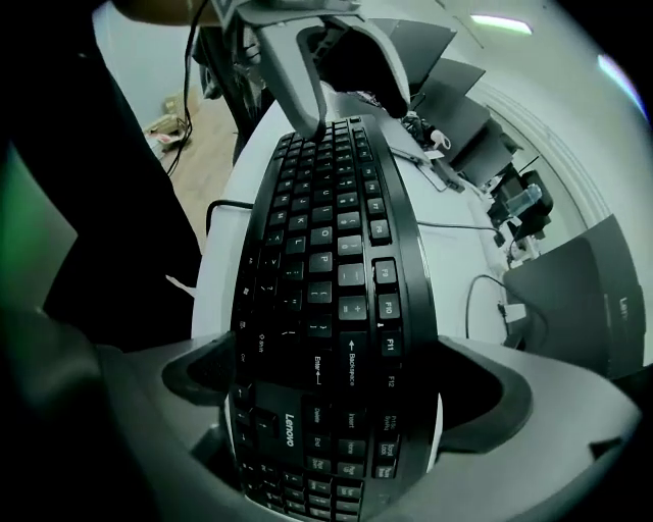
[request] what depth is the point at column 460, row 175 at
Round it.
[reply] approximately 0.43 metres
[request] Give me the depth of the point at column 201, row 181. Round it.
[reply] approximately 1.00 metres
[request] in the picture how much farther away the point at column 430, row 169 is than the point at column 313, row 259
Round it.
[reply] approximately 0.24 metres
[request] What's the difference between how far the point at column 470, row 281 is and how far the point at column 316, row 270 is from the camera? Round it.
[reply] approximately 0.13 metres
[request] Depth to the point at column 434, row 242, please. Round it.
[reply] approximately 0.24 metres
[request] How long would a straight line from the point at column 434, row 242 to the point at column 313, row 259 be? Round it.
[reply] approximately 0.23 metres
